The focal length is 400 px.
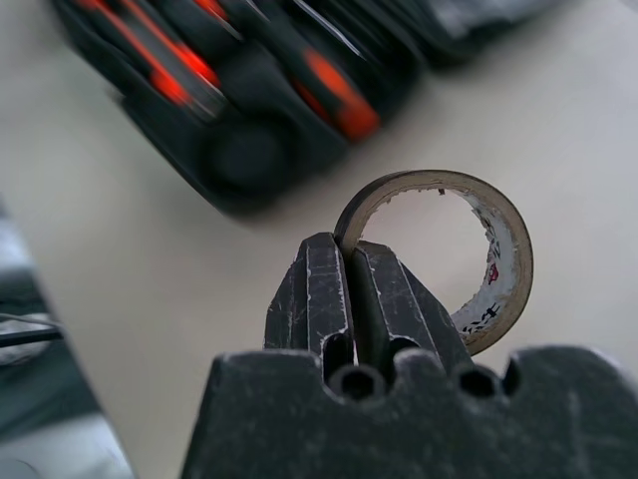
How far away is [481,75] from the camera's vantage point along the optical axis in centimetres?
23.2

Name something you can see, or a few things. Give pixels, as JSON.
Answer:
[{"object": "thin dark tape roll", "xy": [469, 250]}]

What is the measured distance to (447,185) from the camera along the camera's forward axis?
0.098 m

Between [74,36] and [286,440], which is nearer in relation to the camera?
[286,440]

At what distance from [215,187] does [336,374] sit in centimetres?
15.0

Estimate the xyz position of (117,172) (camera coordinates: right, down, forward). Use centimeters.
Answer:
(-11.3, -3.8, 22.2)

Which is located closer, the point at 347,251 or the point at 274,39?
the point at 347,251

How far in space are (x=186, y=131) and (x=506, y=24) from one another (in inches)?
7.37

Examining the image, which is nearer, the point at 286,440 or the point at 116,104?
the point at 286,440

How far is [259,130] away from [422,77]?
0.104 m

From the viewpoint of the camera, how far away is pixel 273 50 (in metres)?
0.218

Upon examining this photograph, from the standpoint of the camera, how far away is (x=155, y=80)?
213 millimetres

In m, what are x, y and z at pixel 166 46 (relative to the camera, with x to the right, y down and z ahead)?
(-0.084, -0.109, 0.221)

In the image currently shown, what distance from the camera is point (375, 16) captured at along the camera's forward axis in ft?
0.716

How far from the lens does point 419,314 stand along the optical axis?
0.068 metres

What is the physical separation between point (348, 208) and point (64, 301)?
0.172 m

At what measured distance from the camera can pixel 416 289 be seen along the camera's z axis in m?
0.076

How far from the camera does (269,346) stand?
6.7 cm
